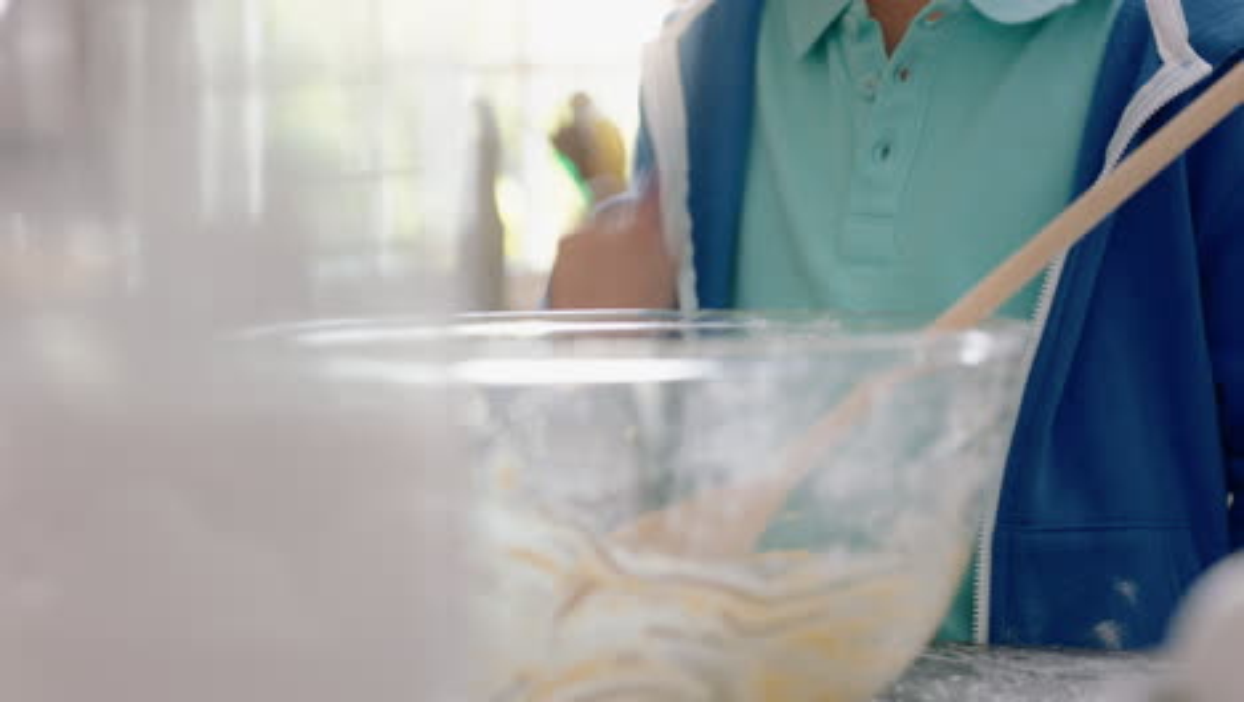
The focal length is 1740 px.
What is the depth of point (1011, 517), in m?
0.81
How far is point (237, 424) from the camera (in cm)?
38.8
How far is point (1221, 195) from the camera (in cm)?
78.4
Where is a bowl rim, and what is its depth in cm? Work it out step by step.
Pixel: (641, 333)
Edge pixels: (243, 333), (1024, 341)
Apparent size = √((1024 − 243)² + (341 − 333)²) = 781 px
Actual size ≈ 26.0 cm
Distance = focal length × actual size ÷ apparent size = 1740 × 26.0 ÷ 781 = 57.9 cm
